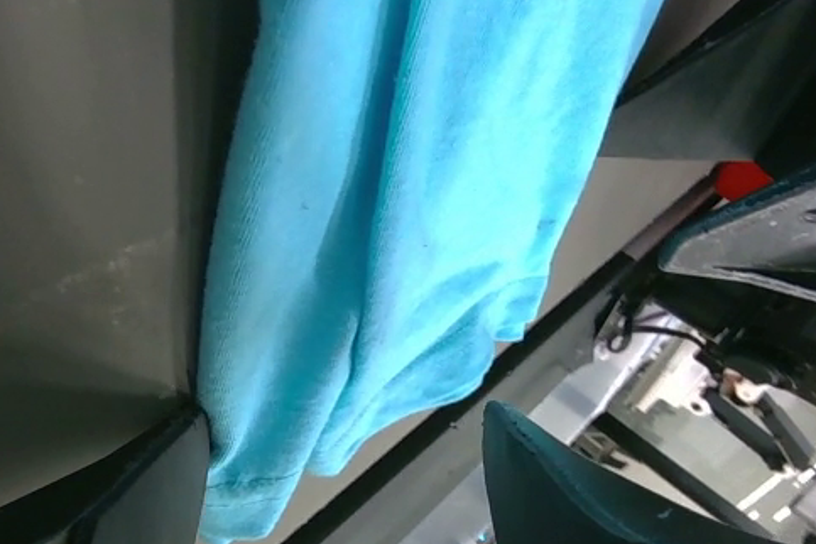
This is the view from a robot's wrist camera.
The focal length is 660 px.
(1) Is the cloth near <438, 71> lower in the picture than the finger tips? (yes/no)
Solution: No
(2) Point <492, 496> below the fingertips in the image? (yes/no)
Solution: Yes
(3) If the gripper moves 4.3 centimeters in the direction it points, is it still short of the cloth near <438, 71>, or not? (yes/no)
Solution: No
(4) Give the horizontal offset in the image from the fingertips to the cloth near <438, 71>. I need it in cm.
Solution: Right by 1.7 centimeters
